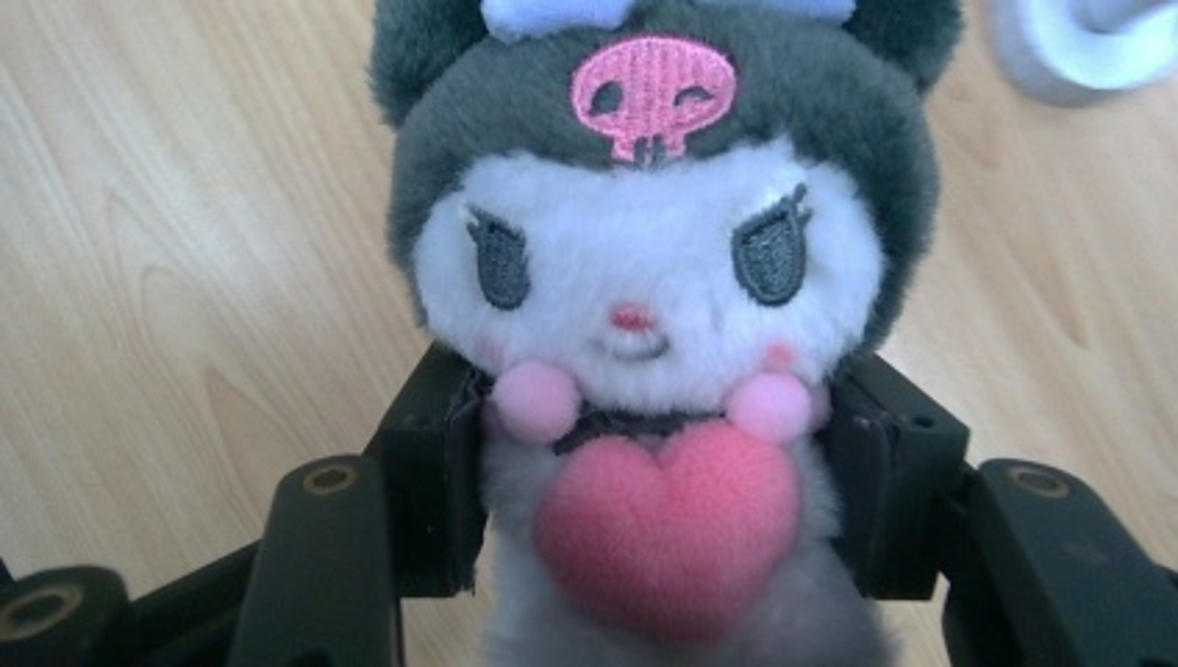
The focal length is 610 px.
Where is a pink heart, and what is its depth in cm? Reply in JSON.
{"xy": [668, 521], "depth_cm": 6.7}
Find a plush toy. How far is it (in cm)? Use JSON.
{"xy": [659, 215], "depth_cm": 6.9}
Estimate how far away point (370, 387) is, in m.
0.217
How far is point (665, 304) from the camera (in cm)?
7.1
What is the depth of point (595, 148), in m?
0.069
